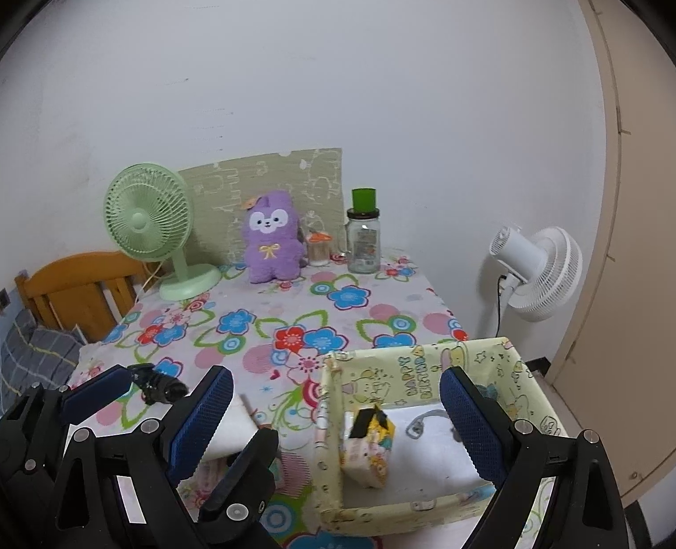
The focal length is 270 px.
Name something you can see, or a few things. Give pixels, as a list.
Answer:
- yellow box (334,438)

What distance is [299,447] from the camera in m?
0.247

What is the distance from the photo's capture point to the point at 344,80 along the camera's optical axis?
55.3cm

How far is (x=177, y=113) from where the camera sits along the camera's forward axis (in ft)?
1.749

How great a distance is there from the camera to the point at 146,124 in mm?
525

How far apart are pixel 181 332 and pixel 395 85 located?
29.41 inches

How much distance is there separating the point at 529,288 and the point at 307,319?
1.952 feet

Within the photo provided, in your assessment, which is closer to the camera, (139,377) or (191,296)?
(139,377)

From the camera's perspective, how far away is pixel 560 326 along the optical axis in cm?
96.4

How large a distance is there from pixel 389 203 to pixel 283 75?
0.439 m

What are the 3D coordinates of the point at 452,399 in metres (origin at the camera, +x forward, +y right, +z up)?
(0.096, 0.047, -0.050)

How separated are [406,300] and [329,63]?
595 mm

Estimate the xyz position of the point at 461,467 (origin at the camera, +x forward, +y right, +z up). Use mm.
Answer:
(199, 124, -188)

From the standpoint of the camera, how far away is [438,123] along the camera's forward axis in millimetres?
612

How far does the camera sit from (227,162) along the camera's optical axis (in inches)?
24.19

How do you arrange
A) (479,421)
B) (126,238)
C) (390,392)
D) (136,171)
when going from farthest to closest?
(126,238) > (136,171) > (390,392) > (479,421)

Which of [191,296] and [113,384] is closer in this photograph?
[113,384]

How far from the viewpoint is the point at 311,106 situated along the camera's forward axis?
57.8 cm
